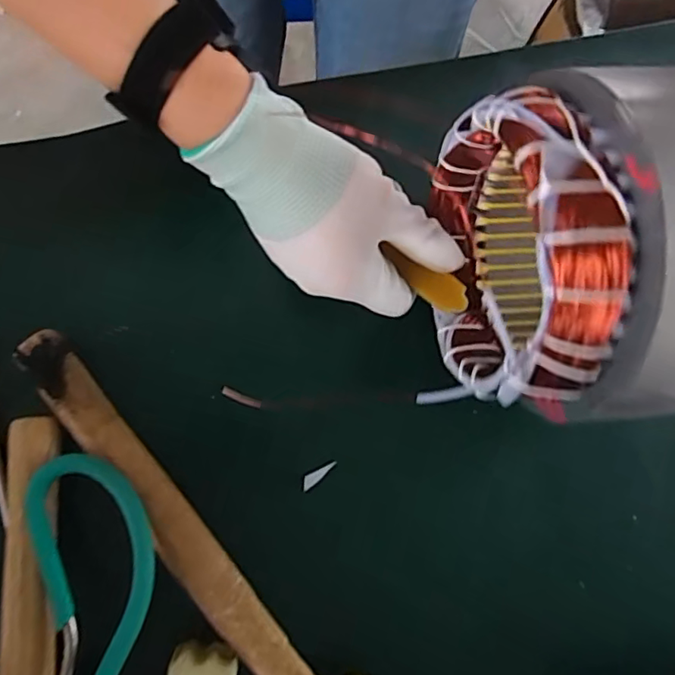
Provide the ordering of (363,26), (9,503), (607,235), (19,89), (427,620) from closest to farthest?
(607,235), (9,503), (427,620), (363,26), (19,89)

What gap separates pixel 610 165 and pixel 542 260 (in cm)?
4.5

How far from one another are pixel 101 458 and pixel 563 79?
0.888 ft

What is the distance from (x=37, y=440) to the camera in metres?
0.273

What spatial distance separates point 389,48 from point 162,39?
1.219 ft

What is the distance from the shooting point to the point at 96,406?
0.278 metres

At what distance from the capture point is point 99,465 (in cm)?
26.8

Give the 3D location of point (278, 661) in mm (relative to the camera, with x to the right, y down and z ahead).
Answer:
(-28, 144, 266)

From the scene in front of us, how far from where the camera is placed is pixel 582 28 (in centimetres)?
81.9

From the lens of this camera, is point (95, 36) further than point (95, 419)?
No

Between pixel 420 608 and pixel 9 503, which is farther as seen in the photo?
pixel 420 608

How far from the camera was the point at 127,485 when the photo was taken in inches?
10.50

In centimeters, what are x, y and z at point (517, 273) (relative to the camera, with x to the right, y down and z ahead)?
(9.8, -3.7, 31.6)

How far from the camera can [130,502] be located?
263mm

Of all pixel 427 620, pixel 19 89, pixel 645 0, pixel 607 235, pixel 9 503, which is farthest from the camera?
pixel 19 89

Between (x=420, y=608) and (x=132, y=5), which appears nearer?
(x=132, y=5)

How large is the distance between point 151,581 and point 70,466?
66 mm

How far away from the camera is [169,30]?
21.8 cm

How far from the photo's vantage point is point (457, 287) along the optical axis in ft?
1.034

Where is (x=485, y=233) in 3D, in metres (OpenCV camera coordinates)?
(0.082, -0.060, 0.320)

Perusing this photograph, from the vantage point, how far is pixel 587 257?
20.4 cm

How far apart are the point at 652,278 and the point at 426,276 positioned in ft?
0.398

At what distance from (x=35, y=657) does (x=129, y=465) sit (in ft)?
0.290
